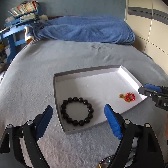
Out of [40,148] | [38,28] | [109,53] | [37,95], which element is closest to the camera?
[40,148]

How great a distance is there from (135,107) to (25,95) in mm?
366

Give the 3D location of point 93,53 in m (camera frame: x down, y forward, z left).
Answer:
(-0.202, 0.492, -0.065)

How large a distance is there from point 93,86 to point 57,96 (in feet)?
0.412

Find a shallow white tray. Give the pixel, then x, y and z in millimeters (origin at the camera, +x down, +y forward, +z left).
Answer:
(86, 75), at (-33, 299, -10)

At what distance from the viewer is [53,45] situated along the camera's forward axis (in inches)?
23.33

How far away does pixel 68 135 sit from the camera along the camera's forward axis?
0.498ft

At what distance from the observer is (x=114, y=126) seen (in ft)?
0.250

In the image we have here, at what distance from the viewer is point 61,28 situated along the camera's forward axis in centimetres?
71.2

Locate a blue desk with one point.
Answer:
(11, 43)

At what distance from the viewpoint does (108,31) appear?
2.562 feet

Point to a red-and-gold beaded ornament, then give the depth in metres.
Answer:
[128,96], 0.225 metres

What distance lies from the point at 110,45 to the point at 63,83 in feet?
2.378

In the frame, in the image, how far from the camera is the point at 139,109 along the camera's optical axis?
0.209 meters

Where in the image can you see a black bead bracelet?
[77, 113]

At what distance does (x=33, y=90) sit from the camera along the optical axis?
0.756 feet

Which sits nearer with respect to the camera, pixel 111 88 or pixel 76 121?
pixel 76 121

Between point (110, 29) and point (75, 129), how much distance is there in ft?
3.457

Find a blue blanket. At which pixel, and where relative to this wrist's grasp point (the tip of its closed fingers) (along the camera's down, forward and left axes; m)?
[85,31], offset (-0.623, 0.615, -0.034)

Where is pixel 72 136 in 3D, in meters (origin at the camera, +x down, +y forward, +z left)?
(0.119, 0.150, 0.024)

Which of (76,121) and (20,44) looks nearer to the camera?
(76,121)

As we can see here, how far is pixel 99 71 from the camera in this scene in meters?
0.310
